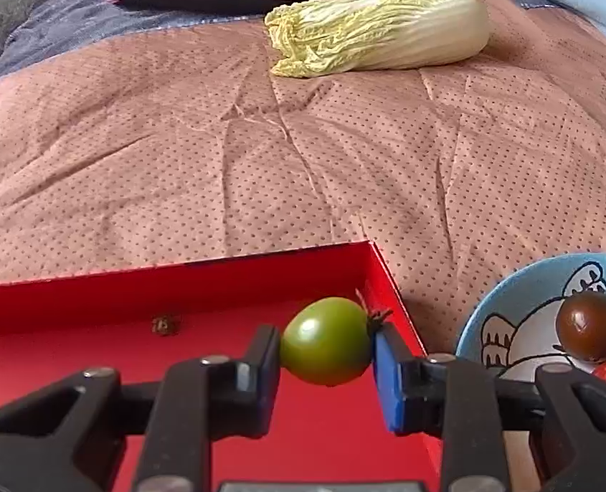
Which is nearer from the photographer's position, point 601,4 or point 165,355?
point 165,355

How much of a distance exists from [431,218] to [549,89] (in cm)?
20.3

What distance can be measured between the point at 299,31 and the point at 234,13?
0.123 meters

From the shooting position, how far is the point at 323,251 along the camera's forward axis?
269mm

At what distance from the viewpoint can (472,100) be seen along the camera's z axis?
426mm

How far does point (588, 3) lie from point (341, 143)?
0.399 m

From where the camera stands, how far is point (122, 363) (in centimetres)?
25.0

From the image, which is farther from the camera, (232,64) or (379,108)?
(232,64)

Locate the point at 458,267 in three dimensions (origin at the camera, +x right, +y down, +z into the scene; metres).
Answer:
(0.090, 0.013, 0.299)

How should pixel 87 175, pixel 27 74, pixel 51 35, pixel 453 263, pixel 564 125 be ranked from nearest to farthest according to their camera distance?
pixel 453 263, pixel 87 175, pixel 564 125, pixel 27 74, pixel 51 35

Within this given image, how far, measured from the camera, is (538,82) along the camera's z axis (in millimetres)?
432

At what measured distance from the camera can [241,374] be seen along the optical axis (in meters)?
0.116

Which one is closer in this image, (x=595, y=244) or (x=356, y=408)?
(x=356, y=408)

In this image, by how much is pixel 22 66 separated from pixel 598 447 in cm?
63.5

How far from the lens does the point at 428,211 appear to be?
1.116 feet

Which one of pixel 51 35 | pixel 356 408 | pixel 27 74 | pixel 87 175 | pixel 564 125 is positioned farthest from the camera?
pixel 51 35

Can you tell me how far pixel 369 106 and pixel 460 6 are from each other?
13.9cm

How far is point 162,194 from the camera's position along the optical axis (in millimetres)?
346

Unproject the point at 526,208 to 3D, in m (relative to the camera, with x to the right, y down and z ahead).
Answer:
(0.149, -0.024, 0.334)

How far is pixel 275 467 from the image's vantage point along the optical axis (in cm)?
21.4

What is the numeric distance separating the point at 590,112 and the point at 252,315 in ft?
1.144

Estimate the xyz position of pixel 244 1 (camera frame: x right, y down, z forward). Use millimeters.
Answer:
(-64, -260, 528)

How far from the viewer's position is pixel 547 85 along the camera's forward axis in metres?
0.428
